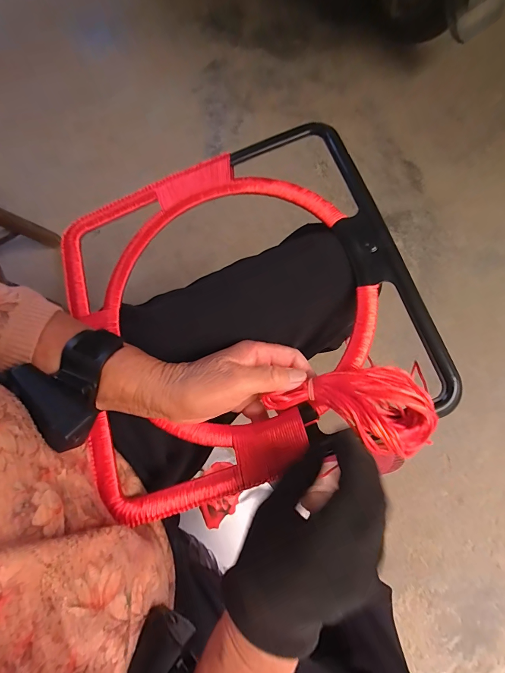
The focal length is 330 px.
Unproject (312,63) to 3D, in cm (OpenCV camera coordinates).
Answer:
(18.5, -84.1, 101.1)

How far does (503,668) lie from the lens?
2.167 feet

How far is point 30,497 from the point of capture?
0.200 metres

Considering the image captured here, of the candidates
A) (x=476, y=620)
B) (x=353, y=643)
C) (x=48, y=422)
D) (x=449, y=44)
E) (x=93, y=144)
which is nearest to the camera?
(x=48, y=422)

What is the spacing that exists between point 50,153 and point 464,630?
5.921 feet

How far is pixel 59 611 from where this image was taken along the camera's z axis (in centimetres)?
18.9

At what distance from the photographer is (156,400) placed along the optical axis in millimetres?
258

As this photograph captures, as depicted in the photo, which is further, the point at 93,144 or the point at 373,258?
the point at 93,144

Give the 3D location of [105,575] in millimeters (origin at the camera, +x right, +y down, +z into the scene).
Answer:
(-97, 157, 215)

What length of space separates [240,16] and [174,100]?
1.058 feet

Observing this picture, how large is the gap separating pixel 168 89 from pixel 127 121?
0.556ft

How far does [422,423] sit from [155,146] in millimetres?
1198

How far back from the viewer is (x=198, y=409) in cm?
25.6

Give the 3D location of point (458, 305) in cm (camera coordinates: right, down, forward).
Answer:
(53.5, -8.1, 85.4)

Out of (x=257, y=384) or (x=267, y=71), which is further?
(x=267, y=71)

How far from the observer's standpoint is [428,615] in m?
0.683

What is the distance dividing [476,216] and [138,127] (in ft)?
3.559

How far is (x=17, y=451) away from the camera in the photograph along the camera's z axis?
0.200 metres

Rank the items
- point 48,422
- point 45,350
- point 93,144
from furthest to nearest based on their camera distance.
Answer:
point 93,144
point 45,350
point 48,422

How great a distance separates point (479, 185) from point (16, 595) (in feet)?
3.987

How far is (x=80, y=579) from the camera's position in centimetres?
20.5

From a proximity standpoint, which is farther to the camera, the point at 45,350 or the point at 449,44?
the point at 449,44

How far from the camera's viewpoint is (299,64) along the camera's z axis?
1.019 metres
